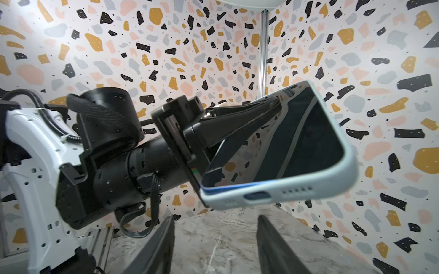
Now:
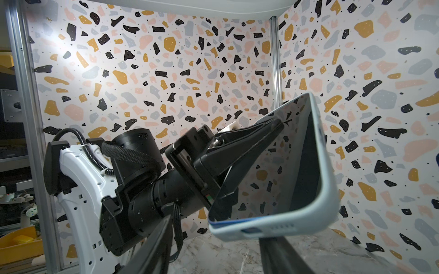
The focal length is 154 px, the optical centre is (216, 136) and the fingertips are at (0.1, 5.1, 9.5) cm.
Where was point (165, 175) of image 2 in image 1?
[145, 143]
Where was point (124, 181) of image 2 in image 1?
[92, 145]
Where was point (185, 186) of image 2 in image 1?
[168, 157]
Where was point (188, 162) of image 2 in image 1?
[177, 129]
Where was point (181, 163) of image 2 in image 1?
[168, 129]
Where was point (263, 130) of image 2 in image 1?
[261, 107]
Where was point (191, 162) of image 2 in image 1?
[180, 130]
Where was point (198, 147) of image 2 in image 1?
[189, 117]
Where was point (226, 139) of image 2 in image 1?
[218, 114]
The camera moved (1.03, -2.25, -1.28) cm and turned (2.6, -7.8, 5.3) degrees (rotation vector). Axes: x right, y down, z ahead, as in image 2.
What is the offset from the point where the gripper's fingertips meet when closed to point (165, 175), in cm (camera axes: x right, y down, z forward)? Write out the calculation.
Same point in image 1: (145, 143)
Lens distortion: small, but non-square pixels can throw off triangulation
Estimated depth ≈ 18.5 cm
Right of the camera ≈ -6.1 cm
Down from the camera ≈ 4.4 cm
From the fingertips = (right, down, depth) - fingertips = (-6.1, 4.4, 18.5) - (0.1, 5.1, 9.5) = (-6.2, -0.7, 9.0) cm
Between the fingers? no
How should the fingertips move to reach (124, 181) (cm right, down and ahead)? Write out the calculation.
Same point in image 1: (92, 145)
Lens distortion: small, but non-square pixels can throw off triangulation
Estimated depth ≈ 19.7 cm
Right of the camera ≈ -11.7 cm
Down from the camera ≈ 5.5 cm
From the fingertips = (right, down, depth) - fingertips = (-11.7, 5.5, 19.7) - (0.1, 5.1, 9.5) = (-11.8, 0.4, 10.2) cm
Between the fingers? no
